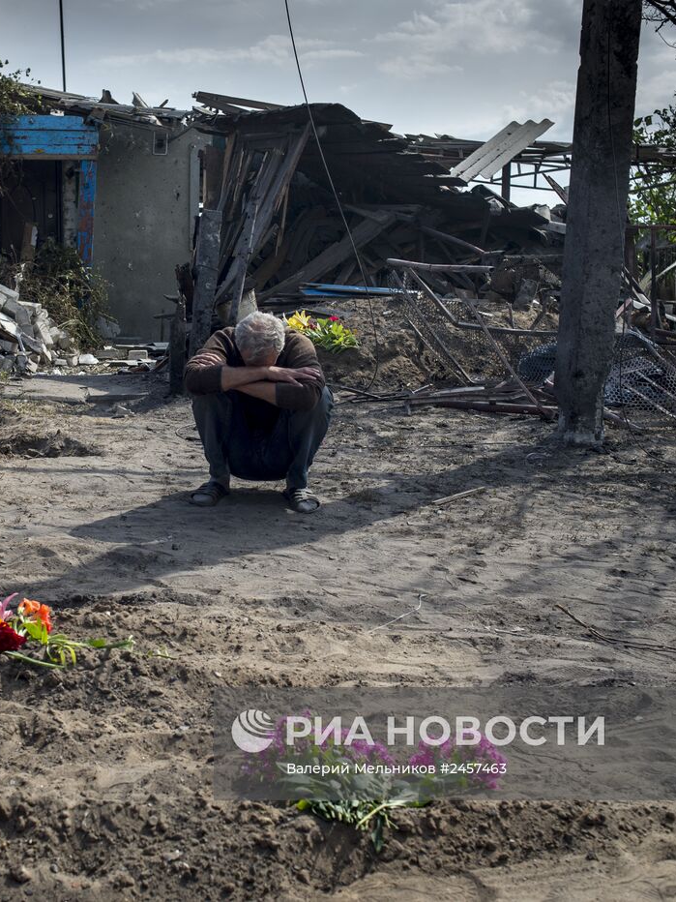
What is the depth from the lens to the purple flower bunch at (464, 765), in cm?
279.7
